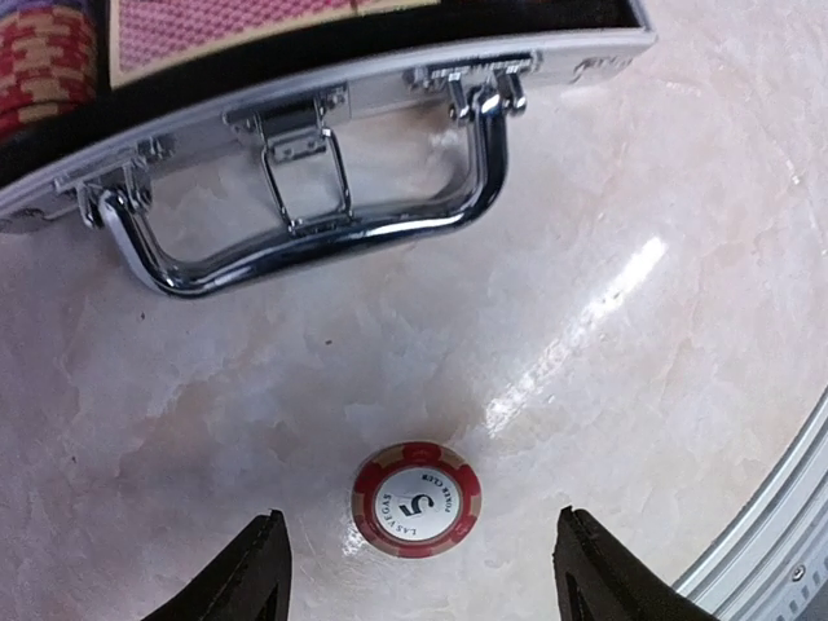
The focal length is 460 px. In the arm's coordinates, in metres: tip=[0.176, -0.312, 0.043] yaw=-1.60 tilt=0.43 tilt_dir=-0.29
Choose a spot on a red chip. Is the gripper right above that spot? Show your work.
Red chip: pixel (415, 498)
Spot straight below the gripper: (405, 475)
Offset right in the picture: about 0.003 m
Offset up in the picture: about -0.009 m
Picture right, in the arm's axes = (cos(yaw), sin(yaw)) = (cos(-1.60), sin(-1.60)) = (-0.029, -1.000)
Picture up, in the arm's axes = (-sin(yaw), cos(yaw)) = (1.000, -0.029)
Move = offset right * picture right + offset up * picture up = 0.003 * (-0.029, -1.000) + (-0.009) * (1.000, -0.029) = (-0.009, -0.003) m
Target = tip + move = (0.176, -0.312) + (-0.009, -0.003) = (0.167, -0.315) m
Distance to move = sqrt((-0.009)^2 + (-0.003)^2) = 0.009 m
Lined up (within 0.02 m)? 0.009 < 0.02, so yes
